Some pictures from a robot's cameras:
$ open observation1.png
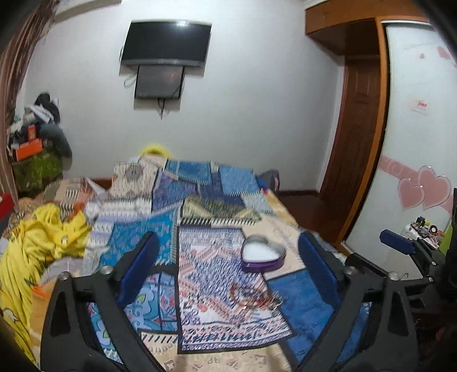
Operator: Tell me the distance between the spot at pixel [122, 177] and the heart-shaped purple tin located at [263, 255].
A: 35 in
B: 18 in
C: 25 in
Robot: C
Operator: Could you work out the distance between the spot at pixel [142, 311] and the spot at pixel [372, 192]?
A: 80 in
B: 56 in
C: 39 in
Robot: B
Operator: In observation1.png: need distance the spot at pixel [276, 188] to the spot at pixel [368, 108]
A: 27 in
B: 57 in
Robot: B
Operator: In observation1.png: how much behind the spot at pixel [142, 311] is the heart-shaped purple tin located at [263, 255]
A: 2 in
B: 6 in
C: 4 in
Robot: B
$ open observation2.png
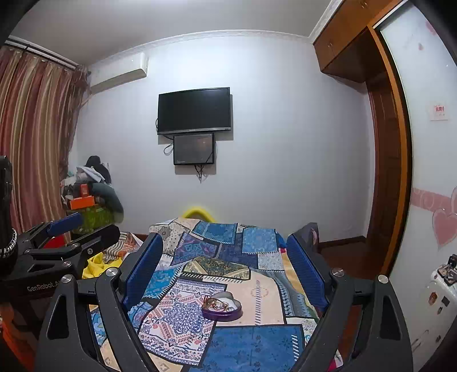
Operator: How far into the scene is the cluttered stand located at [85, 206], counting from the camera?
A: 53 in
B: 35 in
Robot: A
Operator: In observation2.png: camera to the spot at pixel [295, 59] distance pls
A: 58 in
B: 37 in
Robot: A
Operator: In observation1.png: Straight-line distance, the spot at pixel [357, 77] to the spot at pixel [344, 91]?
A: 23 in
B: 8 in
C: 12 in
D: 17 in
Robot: C
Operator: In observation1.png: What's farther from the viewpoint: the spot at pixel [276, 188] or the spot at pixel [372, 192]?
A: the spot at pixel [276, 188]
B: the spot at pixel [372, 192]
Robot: A
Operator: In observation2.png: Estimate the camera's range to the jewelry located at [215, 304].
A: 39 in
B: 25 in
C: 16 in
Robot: C
